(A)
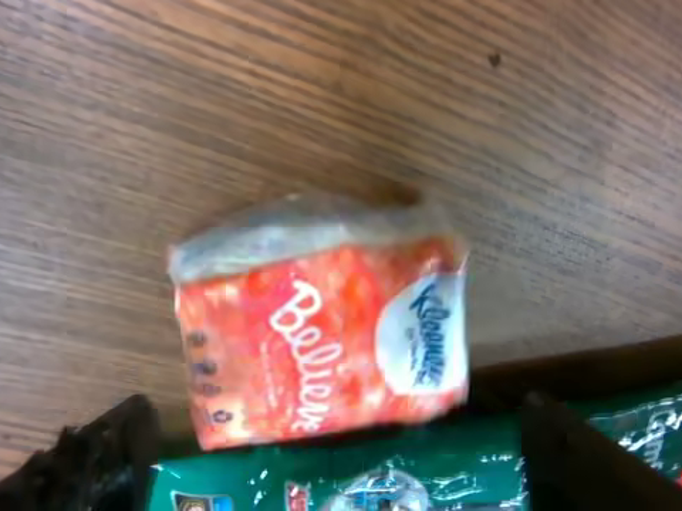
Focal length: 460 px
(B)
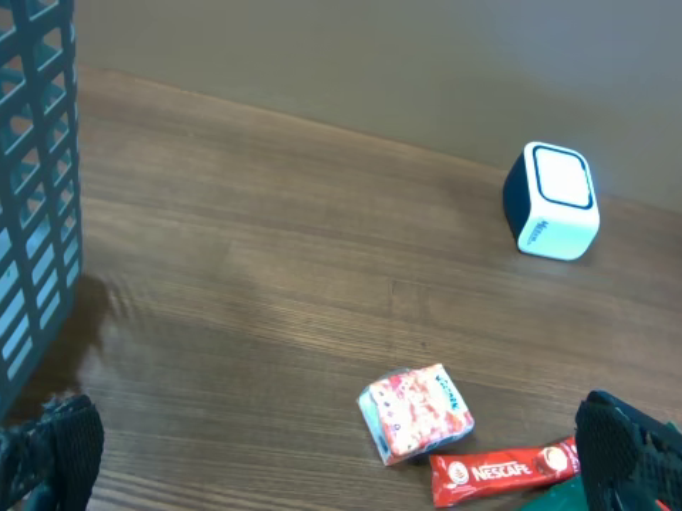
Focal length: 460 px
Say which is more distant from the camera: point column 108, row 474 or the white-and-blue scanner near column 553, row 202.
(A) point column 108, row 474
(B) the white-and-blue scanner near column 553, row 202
(B)

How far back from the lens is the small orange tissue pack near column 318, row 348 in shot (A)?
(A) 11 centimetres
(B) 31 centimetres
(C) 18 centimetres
(A)

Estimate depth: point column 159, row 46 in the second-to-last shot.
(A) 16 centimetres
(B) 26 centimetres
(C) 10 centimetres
(C)

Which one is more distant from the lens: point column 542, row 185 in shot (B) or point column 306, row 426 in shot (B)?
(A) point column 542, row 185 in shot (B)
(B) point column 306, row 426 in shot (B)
(A)

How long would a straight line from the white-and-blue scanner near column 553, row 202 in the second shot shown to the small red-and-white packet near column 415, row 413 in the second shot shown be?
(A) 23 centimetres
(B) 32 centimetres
(B)

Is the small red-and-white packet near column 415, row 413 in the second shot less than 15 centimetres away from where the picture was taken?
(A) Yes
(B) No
(B)

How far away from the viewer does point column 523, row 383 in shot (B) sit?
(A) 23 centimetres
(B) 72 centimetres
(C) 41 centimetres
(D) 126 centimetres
(C)

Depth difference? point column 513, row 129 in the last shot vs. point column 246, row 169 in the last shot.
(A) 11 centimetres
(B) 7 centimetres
(A)

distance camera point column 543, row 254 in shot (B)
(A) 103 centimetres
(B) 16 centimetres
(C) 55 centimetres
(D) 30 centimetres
(C)

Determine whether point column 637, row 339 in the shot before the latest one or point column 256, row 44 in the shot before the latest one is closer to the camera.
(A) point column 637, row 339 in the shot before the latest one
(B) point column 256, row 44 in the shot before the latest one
(B)

